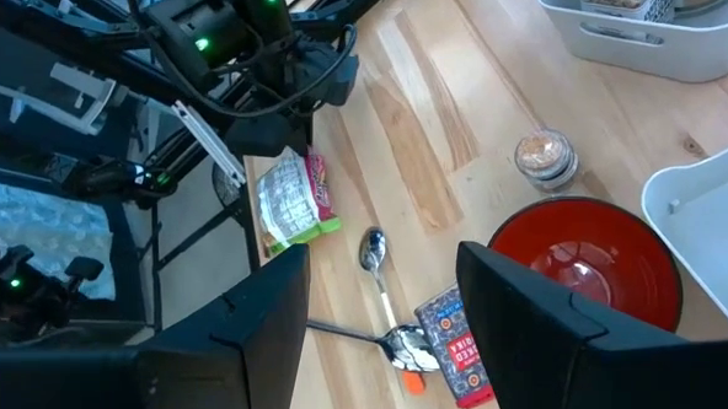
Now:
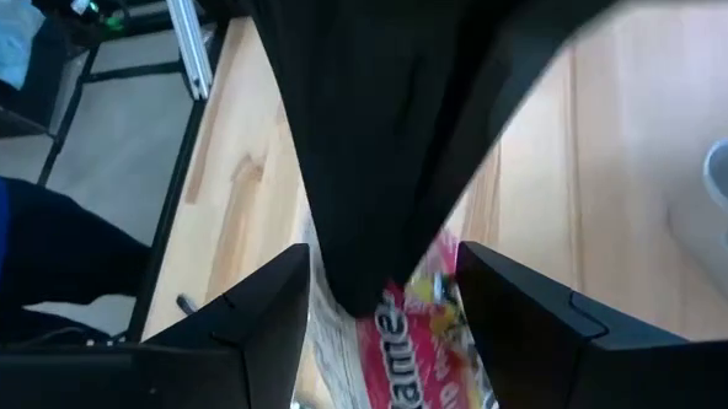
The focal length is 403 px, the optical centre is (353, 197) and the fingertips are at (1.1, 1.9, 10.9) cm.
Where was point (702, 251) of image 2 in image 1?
[594, 51]
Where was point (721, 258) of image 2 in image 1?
[601, 46]
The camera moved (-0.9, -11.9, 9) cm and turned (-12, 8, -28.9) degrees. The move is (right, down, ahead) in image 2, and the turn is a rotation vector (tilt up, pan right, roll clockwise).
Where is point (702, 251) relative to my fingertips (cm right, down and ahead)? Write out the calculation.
Same point in image 1: (594, 51)
Lens distortion: small
Without the rotation = (594, 51) rotated by (12, -8, 28.9) degrees = (596, 92)
Shift in y = 92 − 251 = -159 px
Pixels from centre = 92 − 197 = -105 px
Depth = (focal length × move down − pixels from centre × move ahead) / shift = (403 × (-11.9) − (-105) × 9) / (-159) = (-4795.7 − (-945)) / (-159) = -3850.7 / (-159) = 24.2 cm
Right of the camera ≈ 21.3 cm
Down from the camera ≈ 3.3 cm
Offset = (right, down, depth) − fingertips = (21.3, 3.3, 24.2) − (1.1, 1.9, 10.9) = (20.2, 1.4, 13.3) cm
Would closing now pinch that exact spot? no
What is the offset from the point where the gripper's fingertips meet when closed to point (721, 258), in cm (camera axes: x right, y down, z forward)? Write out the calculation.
Same point in image 1: (601, 46)
Lens distortion: small
Without the rotation = (601, 46) rotated by (12, -8, 28.9) degrees = (604, 91)
Shift in y = 91 − 258 = -167 px
Pixels from centre = 91 − 197 = -106 px
Depth = (focal length × move down − pixels from centre × move ahead) / shift = (403 × (-11.9) − (-106) × 9) / (-167) = (-4795.7 − (-954)) / (-167) = -3841.7 / (-167) = 23.0 cm
Right of the camera ≈ 21.3 cm
Down from the camera ≈ 3.6 cm
Offset = (right, down, depth) − fingertips = (21.3, 3.6, 23.0) − (1.1, 1.9, 10.9) = (20.2, 1.7, 12.1) cm
Would closing now pinch that exact spot? no
